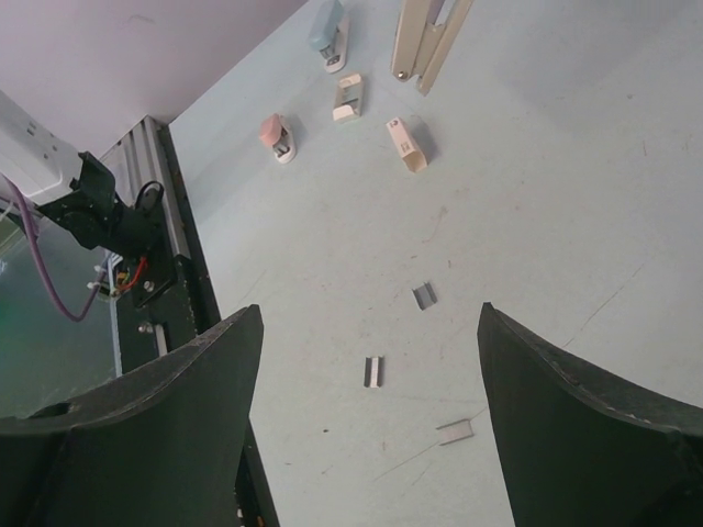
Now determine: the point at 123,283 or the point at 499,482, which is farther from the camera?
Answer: the point at 123,283
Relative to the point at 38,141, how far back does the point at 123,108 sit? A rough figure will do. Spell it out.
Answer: thirty-four centimetres
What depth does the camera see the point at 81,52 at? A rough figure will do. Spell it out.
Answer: seventy-six centimetres
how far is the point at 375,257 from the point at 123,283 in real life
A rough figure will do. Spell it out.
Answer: thirty-eight centimetres
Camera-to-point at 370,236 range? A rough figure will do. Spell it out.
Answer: forty-eight centimetres
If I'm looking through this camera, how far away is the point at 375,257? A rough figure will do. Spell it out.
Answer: forty-seven centimetres
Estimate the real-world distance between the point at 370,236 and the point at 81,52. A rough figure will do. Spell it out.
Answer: sixty-one centimetres
